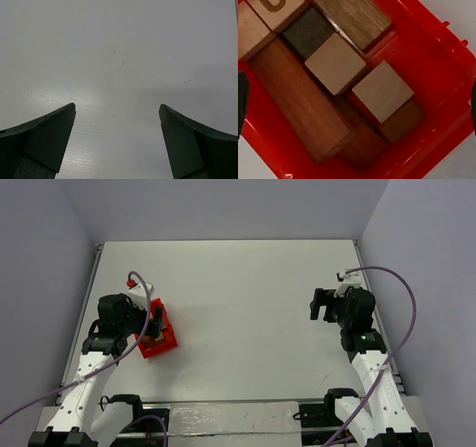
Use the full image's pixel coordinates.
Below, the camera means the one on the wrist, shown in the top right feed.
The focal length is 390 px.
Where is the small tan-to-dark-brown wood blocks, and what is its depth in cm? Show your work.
Location: (329, 63)
Edges: (319, 47), (352, 80)
Size in pixels = sqrt((352 - 319)^2 + (80 - 47)^2) = 47 px
Actual size: about 3.1 cm
Distance from the camera = focal length * actual size / size in pixels = 390 * 3.1 / 47 = 25.7 cm
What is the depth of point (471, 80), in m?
0.21
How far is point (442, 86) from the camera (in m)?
0.28
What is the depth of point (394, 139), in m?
0.26
